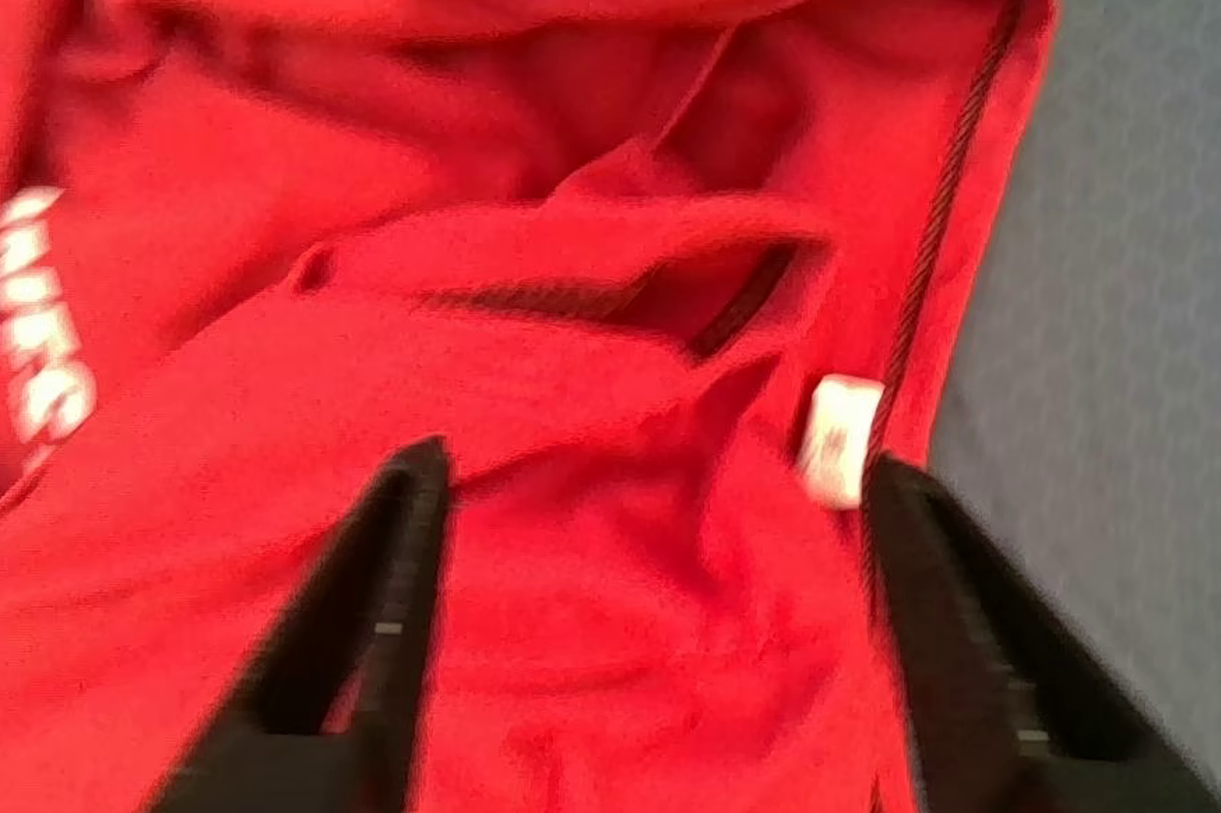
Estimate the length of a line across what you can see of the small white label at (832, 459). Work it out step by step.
True span ≈ 2.8 cm
Endpoints: (823, 504), (850, 377)
Apparent span = √((850 − 823)² + (504 − 377)²) = 130 px
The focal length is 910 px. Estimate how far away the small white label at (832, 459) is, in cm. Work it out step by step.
Distance = focal length × true span ÷ apparent span = 910 × 2.8 ÷ 130 = 19.6 cm
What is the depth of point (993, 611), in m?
0.101
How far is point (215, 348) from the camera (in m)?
0.183
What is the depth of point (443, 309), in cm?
18.0
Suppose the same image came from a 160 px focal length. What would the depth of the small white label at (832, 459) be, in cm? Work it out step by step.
Distance = focal length × true span ÷ apparent span = 160 × 2.8 ÷ 130 = 3.4 cm
